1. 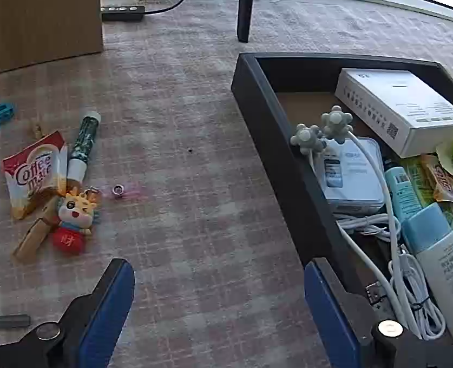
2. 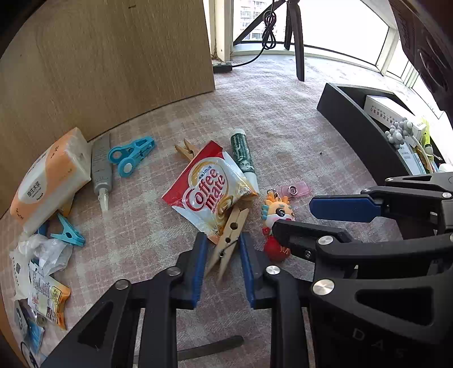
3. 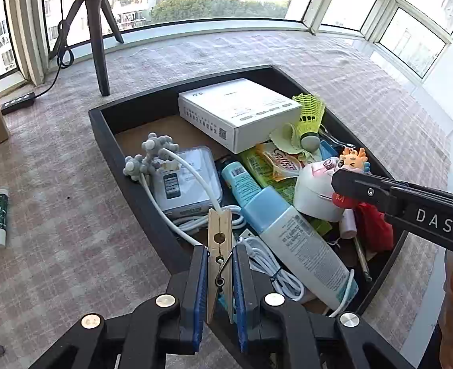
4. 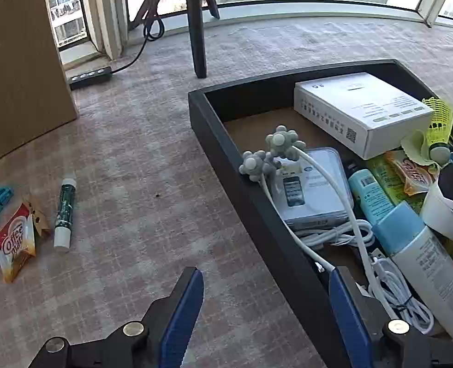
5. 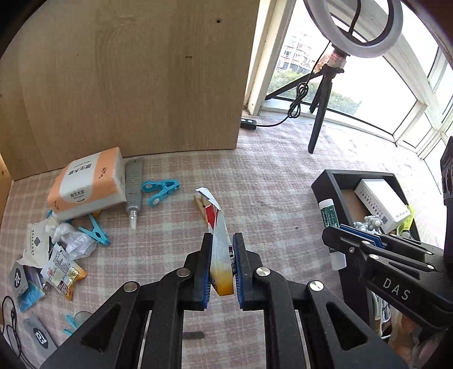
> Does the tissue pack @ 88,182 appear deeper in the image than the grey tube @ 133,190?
no
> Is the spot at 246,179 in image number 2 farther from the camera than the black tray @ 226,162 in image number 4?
no
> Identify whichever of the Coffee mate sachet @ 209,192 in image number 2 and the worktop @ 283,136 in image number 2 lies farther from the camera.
the worktop
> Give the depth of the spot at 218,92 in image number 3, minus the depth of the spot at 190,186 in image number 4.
2.1 inches
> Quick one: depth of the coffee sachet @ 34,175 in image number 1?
9.2 inches
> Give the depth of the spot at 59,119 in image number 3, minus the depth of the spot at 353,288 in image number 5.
4.6 inches
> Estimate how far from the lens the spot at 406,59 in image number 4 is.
17.7 inches
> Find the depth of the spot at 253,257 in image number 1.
9.7 inches
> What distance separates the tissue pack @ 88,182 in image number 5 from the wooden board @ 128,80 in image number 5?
5.4 inches
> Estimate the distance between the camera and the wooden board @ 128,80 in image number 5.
6.6 inches
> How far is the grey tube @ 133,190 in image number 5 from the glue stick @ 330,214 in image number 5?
9.3 inches
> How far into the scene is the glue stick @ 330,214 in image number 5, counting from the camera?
5.6 inches
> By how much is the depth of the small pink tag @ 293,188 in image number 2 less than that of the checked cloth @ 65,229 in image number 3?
2.6 inches
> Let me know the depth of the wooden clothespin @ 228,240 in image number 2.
4.8 inches
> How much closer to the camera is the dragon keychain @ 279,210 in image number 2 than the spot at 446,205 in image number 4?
1.9 inches
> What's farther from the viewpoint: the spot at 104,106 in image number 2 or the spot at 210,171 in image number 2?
the spot at 104,106 in image number 2
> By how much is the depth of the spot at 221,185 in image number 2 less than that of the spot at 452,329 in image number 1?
2.7 inches
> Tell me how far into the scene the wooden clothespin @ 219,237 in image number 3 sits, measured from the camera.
4.9 inches
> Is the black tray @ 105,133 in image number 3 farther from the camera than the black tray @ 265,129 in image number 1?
no
